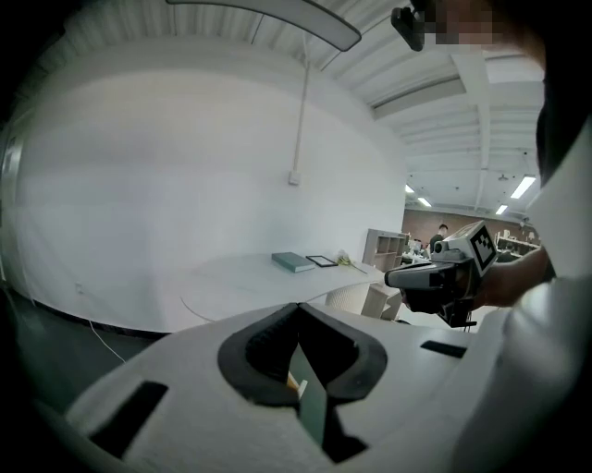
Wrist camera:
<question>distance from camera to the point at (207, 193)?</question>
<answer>Close to 775 millimeters.</answer>
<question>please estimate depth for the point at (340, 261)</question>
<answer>Depth: 1021 millimeters.</answer>
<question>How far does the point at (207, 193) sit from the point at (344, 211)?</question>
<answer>That's roughly 1167 millimeters.</answer>
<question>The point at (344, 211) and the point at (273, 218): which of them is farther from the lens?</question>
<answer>My answer is the point at (344, 211).</answer>
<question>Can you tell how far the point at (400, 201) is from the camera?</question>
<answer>Estimated at 1895 millimeters.</answer>
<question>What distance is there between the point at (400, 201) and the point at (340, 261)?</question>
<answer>About 1741 millimeters apart.</answer>
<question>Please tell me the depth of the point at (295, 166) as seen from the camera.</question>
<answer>Roughly 1009 millimeters.</answer>
